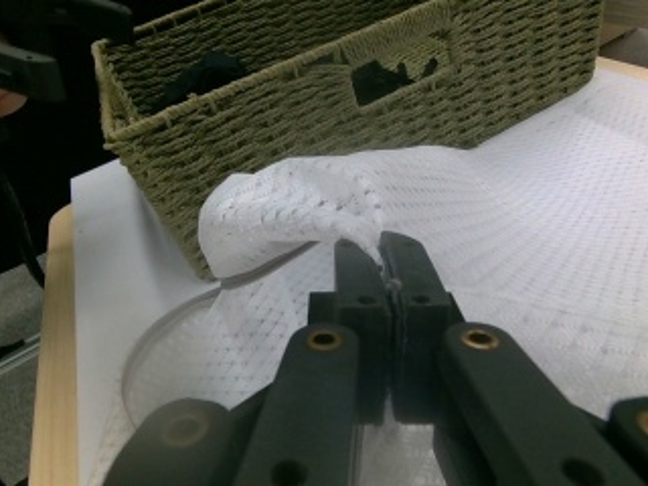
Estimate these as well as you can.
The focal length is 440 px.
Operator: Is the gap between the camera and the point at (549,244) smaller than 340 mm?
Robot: yes
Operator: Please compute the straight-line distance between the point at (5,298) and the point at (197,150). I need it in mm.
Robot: about 1656 mm
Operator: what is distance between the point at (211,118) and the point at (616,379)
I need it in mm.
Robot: about 250 mm
